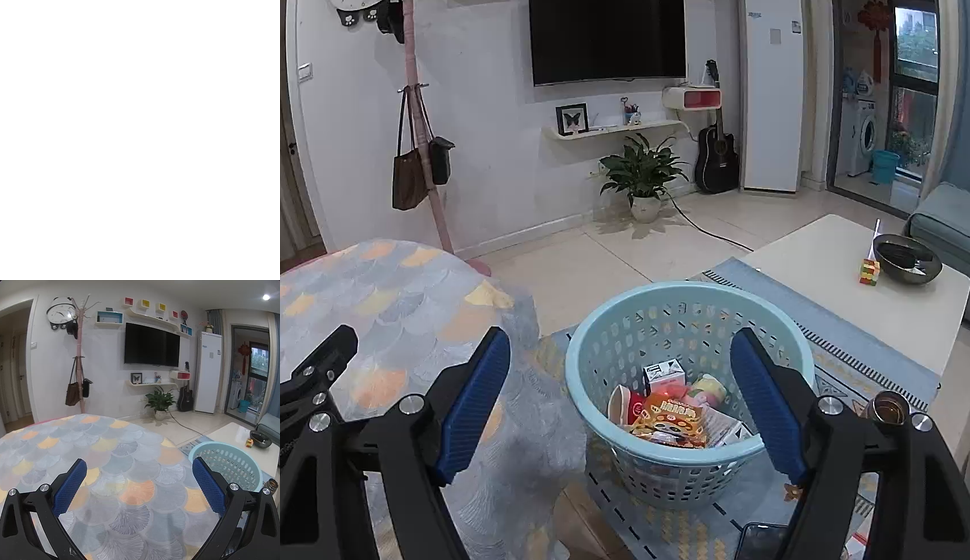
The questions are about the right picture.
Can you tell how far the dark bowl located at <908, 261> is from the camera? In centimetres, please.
86.9 centimetres
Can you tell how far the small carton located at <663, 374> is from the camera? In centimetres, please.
50.4 centimetres
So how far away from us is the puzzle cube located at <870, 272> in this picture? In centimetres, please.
84.0 centimetres
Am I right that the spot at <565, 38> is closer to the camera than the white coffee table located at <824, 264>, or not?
no
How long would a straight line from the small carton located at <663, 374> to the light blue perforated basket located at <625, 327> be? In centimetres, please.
10.0 centimetres
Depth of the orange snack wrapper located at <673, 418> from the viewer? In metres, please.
0.415 metres
